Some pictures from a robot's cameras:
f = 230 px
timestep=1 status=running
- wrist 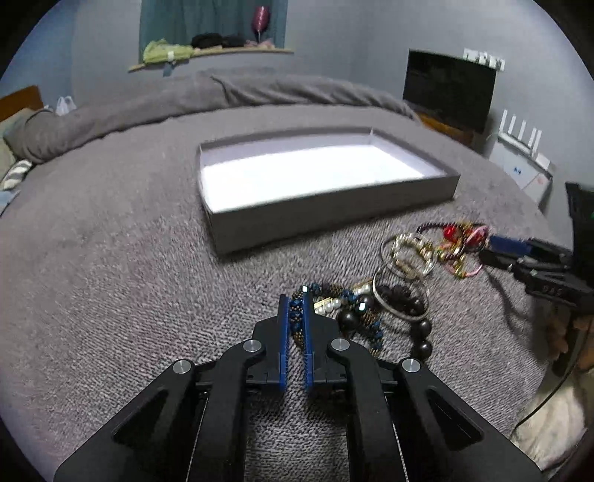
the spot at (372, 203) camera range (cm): 18.4
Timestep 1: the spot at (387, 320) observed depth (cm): 13.2
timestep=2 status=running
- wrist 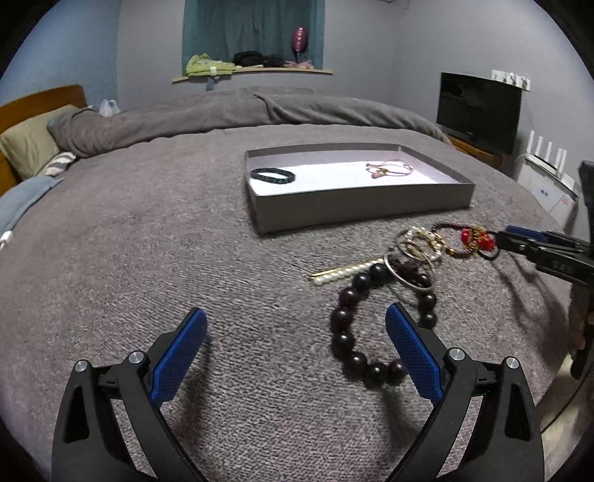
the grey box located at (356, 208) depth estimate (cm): 20.7
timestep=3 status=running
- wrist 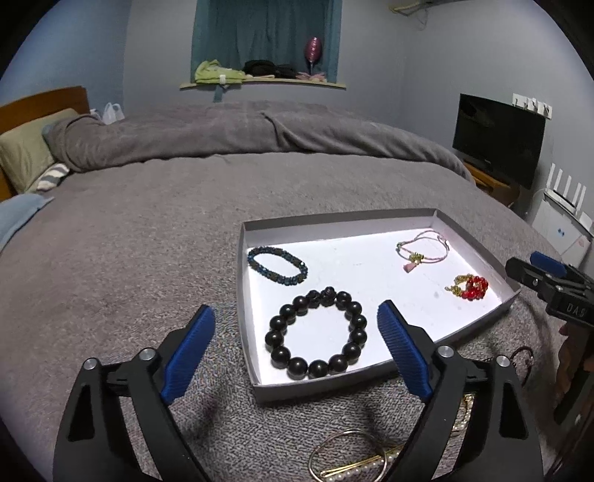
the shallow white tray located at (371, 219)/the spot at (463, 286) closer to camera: spot at (463, 286)
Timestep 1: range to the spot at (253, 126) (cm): 43.8
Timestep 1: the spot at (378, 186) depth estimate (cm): 17.4
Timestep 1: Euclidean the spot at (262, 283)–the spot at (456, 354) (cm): 14.8
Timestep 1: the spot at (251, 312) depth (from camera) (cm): 12.9
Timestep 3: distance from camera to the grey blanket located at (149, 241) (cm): 27.7
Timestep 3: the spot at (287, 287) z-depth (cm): 22.3
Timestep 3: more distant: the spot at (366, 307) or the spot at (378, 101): spot at (378, 101)
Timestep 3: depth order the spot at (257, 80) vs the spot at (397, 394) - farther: spot at (257, 80)
